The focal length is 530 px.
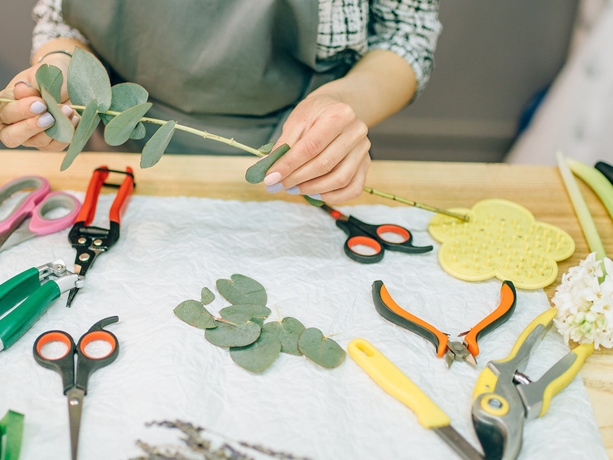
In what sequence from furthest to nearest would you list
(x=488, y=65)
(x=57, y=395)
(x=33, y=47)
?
(x=488, y=65) > (x=33, y=47) > (x=57, y=395)

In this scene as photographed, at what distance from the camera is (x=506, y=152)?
5.50 feet

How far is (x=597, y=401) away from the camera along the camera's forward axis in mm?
602

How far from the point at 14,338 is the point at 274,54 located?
600 mm

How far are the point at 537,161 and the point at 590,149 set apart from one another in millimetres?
130

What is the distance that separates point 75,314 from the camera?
1.94 feet

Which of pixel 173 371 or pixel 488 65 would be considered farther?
pixel 488 65

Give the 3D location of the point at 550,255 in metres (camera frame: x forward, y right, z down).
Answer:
(0.77, 0.32, 0.03)

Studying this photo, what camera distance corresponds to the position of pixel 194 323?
1.93 feet

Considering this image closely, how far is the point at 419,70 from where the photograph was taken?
94 centimetres

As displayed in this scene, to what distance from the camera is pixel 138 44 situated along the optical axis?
0.85m

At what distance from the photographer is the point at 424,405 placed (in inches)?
21.1

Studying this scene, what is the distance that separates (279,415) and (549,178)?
642 mm

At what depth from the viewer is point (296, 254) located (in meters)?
0.73

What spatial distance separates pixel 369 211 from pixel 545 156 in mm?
1012

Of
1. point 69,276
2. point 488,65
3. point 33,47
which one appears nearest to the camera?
point 69,276

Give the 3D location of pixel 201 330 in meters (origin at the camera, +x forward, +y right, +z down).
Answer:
(0.60, -0.12, 0.12)

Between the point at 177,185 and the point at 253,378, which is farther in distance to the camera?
the point at 177,185

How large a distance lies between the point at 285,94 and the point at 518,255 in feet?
1.51

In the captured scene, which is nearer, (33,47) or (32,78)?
(32,78)

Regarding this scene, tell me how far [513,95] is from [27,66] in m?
1.31

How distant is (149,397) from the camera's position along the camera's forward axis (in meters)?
0.51

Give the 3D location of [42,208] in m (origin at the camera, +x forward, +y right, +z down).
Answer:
(0.72, -0.38, -0.03)
